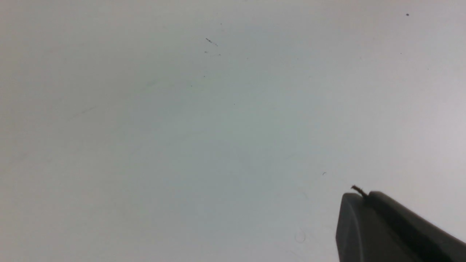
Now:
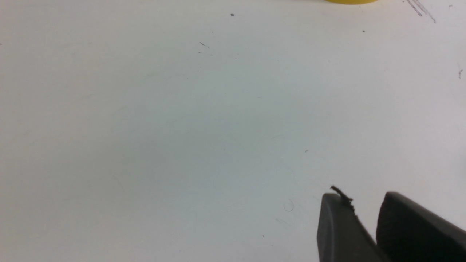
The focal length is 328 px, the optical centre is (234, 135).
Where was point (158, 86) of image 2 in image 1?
[159, 98]
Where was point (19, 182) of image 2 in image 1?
[21, 211]
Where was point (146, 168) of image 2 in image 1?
[148, 195]
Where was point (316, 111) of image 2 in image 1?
[340, 124]
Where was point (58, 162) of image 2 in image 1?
[58, 190]
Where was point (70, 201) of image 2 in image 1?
[72, 232]
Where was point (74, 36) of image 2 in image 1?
[63, 36]
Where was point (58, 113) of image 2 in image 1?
[53, 134]
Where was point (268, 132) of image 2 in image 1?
[282, 151]
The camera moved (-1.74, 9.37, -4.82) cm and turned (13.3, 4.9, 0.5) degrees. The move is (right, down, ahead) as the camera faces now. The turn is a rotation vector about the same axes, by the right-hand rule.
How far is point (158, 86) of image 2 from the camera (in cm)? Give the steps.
In image 1: (159, 98)
Lens distortion: small
With the camera's turn undone = (159, 98) rotated by (-13.3, -4.9, -0.5) degrees = (129, 175)
Disparity in y = 175 - 86 = 89 px
Pixels from centre = 175 - 135 = 40 px
Depth = (focal length · move down - pixels from centre · move ahead) / disparity = (328 · 9.37 - 40 · (-4.82)) / 89 = (3073.36 - (-192.8)) / 89 = 3266.16 / 89 = 36.7 cm
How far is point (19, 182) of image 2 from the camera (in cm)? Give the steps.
In image 1: (21, 211)
Lens distortion: small
With the camera's turn undone = (21, 211) rotated by (-13.3, -4.9, -0.5) degrees = (-43, 308)
Disparity in y = 308 - 182 = 126 px
Pixels from centre = 308 - 135 = 173 px
Depth = (focal length · move down - pixels from centre · move ahead) / disparity = (328 · 9.37 - 173 · (-4.82)) / 126 = (3073.36 - (-833.86)) / 126 = 3907.22 / 126 = 31.0 cm
